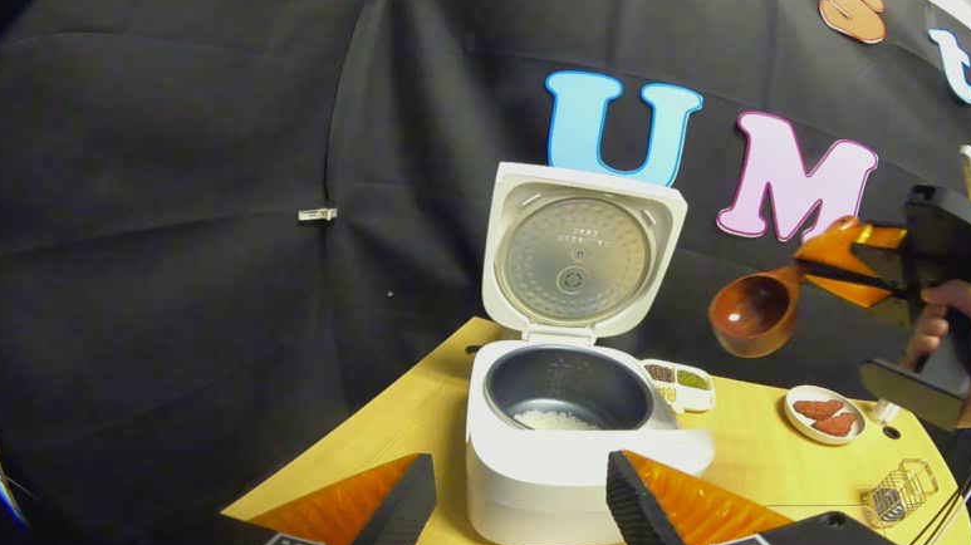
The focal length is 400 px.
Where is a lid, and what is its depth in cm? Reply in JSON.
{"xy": [584, 226], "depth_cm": 48.1}
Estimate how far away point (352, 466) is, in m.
0.42
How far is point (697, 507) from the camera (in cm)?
9.1
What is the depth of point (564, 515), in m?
0.29
